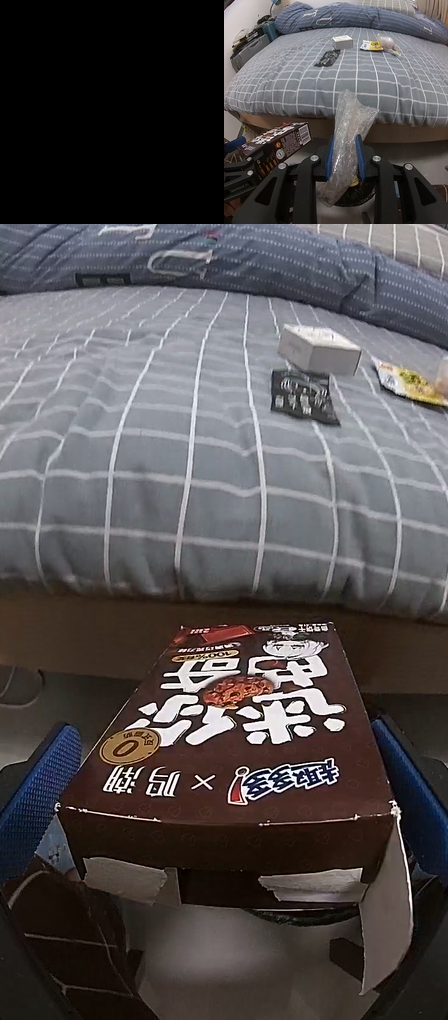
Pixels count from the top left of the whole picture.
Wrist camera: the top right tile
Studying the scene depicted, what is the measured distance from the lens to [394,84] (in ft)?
0.715

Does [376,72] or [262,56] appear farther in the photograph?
[262,56]

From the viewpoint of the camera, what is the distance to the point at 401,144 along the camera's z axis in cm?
61.3

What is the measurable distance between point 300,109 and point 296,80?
82 mm

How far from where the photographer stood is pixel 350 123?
0.124 m

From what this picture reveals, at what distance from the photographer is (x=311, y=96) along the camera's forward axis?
25.0 cm

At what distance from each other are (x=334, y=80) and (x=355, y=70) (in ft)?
0.206

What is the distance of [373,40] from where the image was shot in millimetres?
429

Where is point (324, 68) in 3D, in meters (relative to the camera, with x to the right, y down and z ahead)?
(-0.036, -0.127, 0.290)

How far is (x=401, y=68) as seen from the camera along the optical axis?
0.257 m

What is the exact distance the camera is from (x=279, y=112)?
28.5 centimetres

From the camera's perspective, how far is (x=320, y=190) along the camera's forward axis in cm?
8.4

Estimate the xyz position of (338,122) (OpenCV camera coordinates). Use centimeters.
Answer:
(0.3, 1.2, 12.4)

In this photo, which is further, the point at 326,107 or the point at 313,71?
the point at 313,71

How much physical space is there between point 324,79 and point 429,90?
0.293 m

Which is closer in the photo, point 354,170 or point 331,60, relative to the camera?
point 354,170

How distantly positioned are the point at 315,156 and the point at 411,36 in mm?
1131

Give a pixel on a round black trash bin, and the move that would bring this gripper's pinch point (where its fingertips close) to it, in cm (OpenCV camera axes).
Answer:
(354, 198), offset (5.1, 31.2, 19.2)
